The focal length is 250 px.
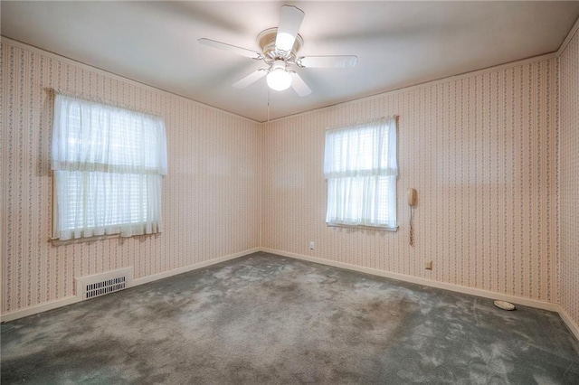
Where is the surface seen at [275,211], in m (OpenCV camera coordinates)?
(-0.27, 0.36, 4.88)

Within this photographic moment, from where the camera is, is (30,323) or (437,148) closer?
(30,323)

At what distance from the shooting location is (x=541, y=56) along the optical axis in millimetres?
2574

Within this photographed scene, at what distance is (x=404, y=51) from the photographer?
2533mm

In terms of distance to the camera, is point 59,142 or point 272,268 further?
point 272,268

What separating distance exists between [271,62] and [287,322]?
2.41 m

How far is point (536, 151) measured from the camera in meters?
2.62

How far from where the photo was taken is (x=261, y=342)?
1992 mm

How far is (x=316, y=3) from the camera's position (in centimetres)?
189

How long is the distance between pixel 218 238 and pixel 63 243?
2.04m

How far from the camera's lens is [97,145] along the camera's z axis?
2.85m

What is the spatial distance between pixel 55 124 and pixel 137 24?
1395 mm

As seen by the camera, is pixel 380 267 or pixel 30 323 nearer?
pixel 30 323

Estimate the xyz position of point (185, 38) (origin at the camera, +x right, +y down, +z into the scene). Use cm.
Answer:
(-97, -144, 233)

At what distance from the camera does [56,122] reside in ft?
8.48

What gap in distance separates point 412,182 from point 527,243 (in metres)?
1.31

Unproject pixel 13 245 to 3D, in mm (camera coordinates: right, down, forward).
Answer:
(-2615, 501, 2367)

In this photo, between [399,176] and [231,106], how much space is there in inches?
112

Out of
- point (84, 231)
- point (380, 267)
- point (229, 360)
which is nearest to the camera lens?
point (229, 360)

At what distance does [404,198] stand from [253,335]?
2556mm

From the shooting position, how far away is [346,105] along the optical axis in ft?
13.0

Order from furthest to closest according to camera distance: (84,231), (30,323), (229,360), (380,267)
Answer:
(380,267) > (84,231) > (30,323) > (229,360)

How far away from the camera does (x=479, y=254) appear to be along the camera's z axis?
9.57 ft
